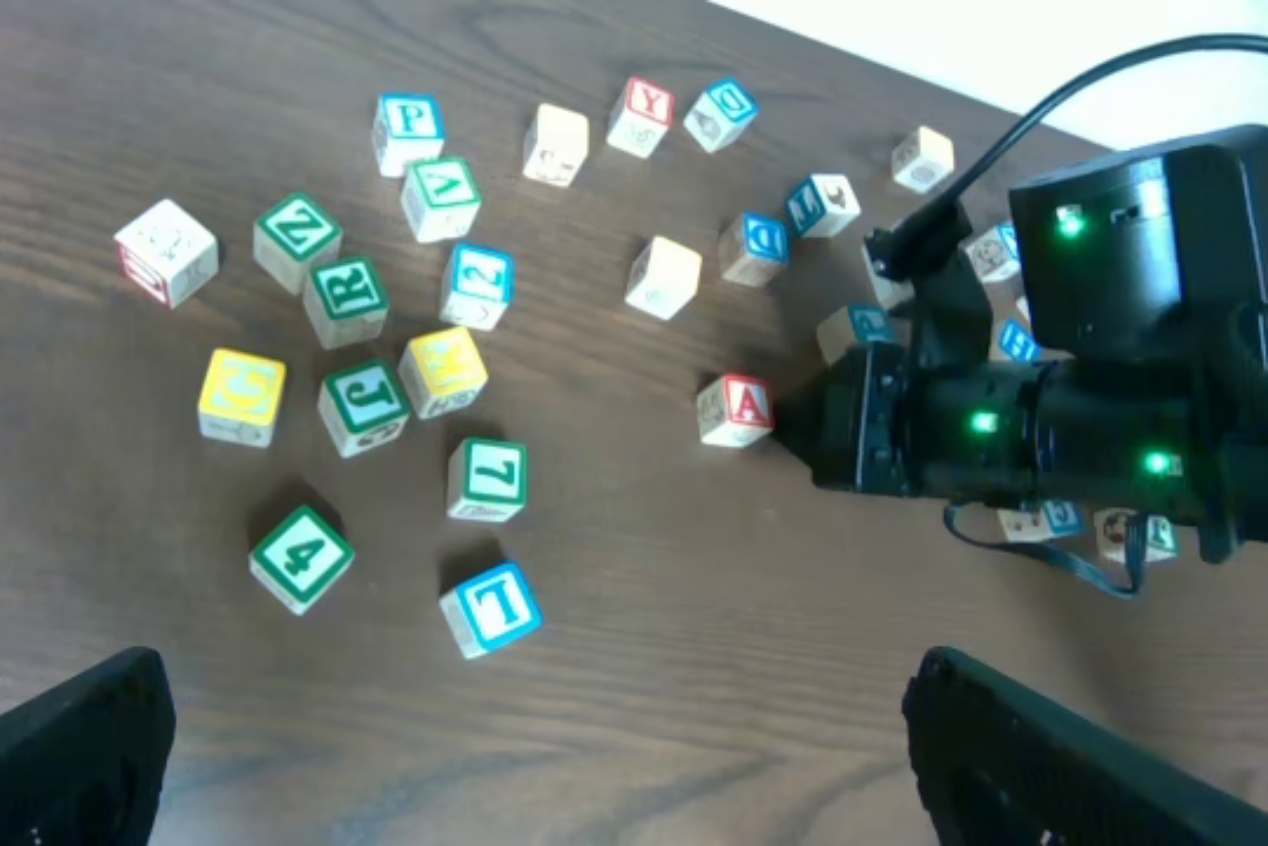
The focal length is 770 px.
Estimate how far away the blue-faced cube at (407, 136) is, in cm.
40.7
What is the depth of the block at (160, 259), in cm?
36.7
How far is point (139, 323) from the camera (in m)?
0.349
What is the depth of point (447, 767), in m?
0.325
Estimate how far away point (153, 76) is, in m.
0.398
